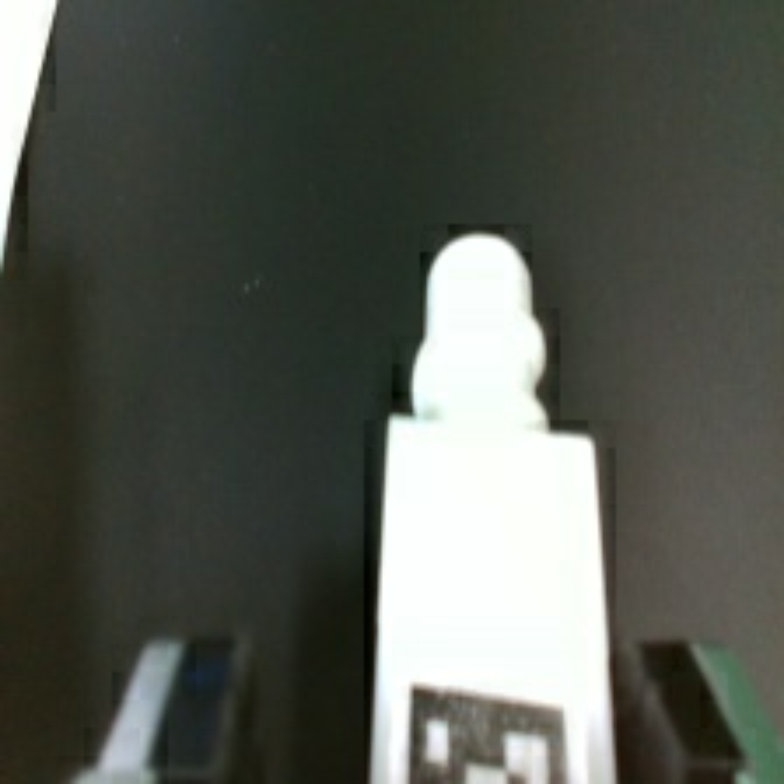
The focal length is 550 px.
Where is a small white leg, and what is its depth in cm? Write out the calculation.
Pixel: (484, 561)
Endpoints: (383, 509), (600, 509)
Apparent span = 600 - 383 = 217 px
Physical span: about 3.0 cm
Distance = focal length * physical span / apparent span = 550 * 3.0 / 217 = 7.6 cm
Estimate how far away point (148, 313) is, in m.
0.12
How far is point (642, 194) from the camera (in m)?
0.13
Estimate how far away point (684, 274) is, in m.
0.13
